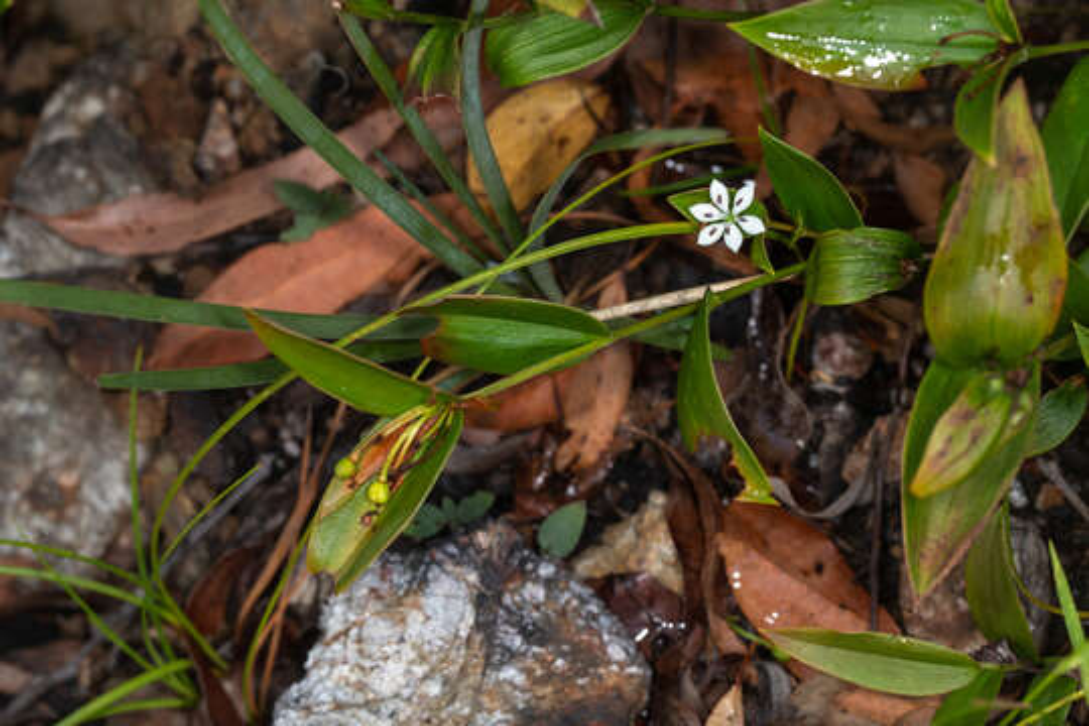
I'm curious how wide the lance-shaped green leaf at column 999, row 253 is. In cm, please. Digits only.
2.3
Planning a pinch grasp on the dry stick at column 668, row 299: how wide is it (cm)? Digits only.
0.3
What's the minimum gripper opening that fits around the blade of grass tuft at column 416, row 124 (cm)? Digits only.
0.4
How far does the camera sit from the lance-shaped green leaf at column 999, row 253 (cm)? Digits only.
23.6
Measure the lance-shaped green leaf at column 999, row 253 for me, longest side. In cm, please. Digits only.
5.0
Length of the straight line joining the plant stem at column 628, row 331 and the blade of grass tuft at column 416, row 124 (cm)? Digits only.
7.1
